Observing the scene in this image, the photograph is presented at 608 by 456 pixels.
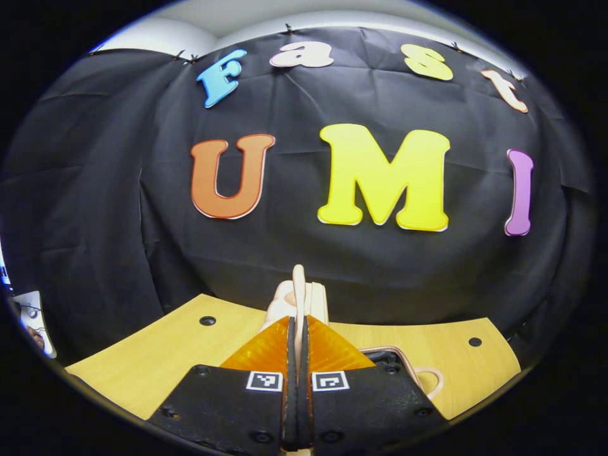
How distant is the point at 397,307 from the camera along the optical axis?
0.463 m

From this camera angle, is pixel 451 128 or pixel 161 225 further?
pixel 161 225

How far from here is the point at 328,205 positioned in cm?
46.1

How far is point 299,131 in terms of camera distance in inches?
18.12

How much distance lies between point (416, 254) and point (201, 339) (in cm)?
58.6

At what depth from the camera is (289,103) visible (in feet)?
1.500

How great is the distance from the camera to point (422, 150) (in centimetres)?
38.7

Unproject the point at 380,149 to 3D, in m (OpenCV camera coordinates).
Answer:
(0.179, -0.210, 0.414)

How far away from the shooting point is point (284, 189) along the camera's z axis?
487 mm

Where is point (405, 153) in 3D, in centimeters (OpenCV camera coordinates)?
(23.9, -19.9, 40.0)

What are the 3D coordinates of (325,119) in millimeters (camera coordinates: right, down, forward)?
(54, -312, 438)

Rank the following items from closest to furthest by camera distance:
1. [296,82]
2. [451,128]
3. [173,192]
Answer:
[451,128]
[296,82]
[173,192]

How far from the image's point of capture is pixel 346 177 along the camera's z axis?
44.3 cm

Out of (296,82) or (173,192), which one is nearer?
(296,82)

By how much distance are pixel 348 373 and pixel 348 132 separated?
50.2 cm

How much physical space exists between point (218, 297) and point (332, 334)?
62.7 cm

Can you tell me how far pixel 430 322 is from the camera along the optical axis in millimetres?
450

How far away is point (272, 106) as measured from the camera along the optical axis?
0.470 m

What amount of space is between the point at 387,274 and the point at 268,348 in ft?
1.408

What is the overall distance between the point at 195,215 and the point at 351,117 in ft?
1.805

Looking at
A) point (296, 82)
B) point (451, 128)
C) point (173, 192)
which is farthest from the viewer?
point (173, 192)

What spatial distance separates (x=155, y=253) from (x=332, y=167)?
68.6cm
